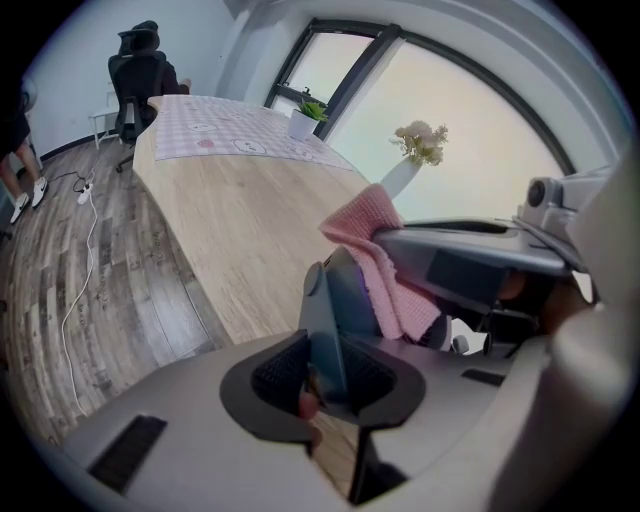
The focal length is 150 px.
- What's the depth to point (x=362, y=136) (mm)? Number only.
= 922
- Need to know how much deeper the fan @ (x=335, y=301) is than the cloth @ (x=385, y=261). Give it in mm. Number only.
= 27
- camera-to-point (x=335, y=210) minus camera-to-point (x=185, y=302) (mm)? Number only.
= -312
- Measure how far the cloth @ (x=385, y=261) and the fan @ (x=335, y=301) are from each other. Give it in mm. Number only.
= 49
